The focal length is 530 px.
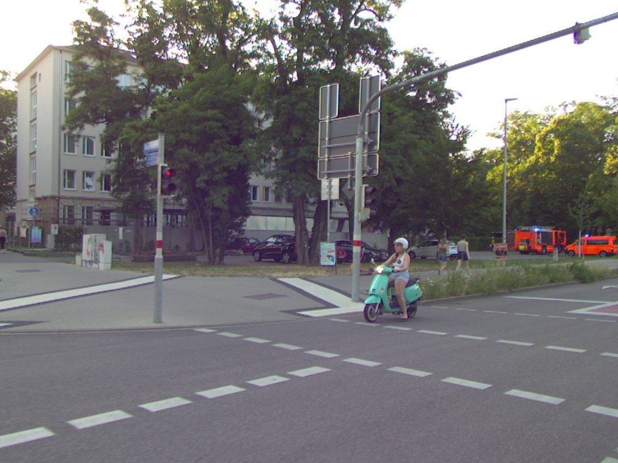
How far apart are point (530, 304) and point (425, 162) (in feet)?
56.8

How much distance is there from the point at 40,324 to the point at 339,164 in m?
9.01

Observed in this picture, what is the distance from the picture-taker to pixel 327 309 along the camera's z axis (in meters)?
12.4

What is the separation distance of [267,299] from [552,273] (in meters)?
13.4

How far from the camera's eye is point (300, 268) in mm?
22060

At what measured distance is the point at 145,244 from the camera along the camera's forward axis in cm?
4136

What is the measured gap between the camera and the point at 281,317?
10.9m

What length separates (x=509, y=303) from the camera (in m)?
14.5

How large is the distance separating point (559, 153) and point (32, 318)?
78.6 metres

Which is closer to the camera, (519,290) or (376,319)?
(376,319)

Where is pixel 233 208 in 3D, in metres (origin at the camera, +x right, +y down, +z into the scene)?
(-3.93, -1.13, 27.14)

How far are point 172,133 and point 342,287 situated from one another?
11.3 m

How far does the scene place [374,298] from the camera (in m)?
11.1

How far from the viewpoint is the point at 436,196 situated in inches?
1287

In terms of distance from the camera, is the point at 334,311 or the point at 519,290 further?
the point at 519,290

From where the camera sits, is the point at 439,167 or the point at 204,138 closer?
the point at 204,138

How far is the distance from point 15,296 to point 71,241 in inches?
1057

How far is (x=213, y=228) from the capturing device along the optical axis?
2783 cm

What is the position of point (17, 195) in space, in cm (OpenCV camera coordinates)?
(-3195, -385, 5426)

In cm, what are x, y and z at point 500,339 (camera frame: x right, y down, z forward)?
(292, 162, 884)

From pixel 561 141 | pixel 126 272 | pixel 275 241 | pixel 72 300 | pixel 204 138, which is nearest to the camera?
pixel 72 300

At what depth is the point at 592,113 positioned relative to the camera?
3332 inches

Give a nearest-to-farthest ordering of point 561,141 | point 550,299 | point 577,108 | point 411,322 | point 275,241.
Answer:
1. point 411,322
2. point 550,299
3. point 275,241
4. point 561,141
5. point 577,108
